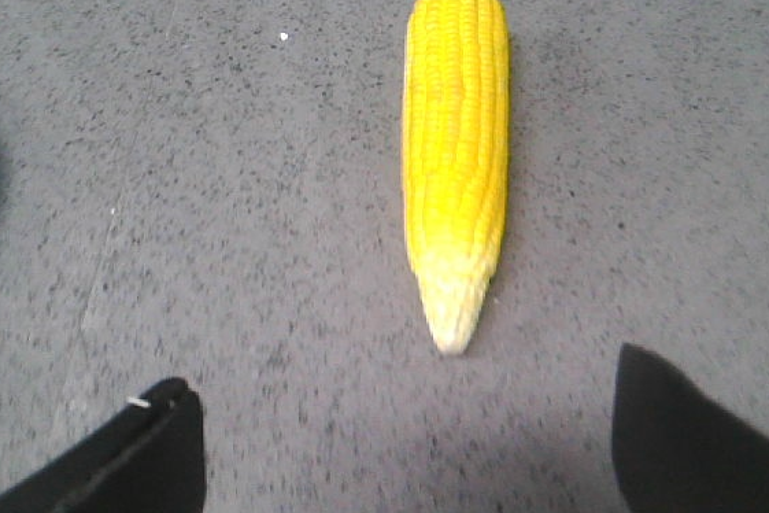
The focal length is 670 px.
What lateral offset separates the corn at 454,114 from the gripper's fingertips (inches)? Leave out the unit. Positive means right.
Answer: +0.7
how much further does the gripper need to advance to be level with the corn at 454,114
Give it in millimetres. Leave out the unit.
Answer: 190
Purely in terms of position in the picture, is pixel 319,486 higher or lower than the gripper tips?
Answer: lower
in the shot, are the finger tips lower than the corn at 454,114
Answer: yes
